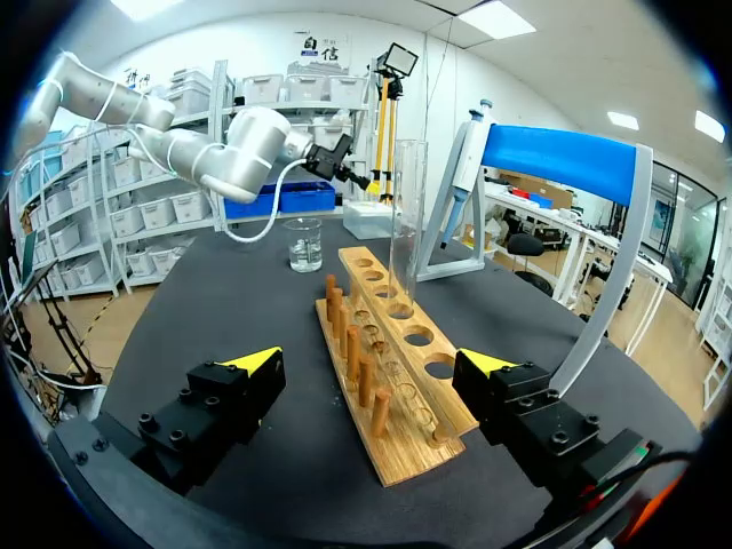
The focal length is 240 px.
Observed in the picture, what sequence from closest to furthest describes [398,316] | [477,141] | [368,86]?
[398,316], [477,141], [368,86]

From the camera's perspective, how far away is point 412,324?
0.563ft

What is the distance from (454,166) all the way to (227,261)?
46.4 cm

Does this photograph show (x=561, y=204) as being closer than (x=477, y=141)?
No

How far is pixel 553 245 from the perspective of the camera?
114.18 inches

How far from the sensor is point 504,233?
2.73 meters

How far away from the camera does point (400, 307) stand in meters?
0.19

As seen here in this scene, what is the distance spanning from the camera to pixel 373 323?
0.28m

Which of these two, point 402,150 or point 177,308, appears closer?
point 402,150

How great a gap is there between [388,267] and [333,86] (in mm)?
1692

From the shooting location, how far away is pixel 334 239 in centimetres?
56.8

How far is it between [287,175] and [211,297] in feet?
6.71

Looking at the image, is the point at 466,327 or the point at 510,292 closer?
the point at 466,327

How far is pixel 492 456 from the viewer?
13.5 cm

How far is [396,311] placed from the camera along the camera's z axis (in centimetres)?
18.7

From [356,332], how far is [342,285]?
0.21m

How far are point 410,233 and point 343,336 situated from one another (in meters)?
0.12

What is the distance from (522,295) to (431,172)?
251.6 cm

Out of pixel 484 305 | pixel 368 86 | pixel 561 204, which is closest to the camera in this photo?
pixel 484 305

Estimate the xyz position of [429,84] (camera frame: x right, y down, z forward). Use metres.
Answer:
(0.649, -2.043, 2.061)

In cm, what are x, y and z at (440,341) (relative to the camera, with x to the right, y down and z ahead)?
(4.7, 5.0, 15.4)

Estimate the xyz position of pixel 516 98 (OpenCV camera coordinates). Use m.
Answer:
(2.192, -2.544, 2.473)

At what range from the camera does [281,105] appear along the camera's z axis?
1332 mm
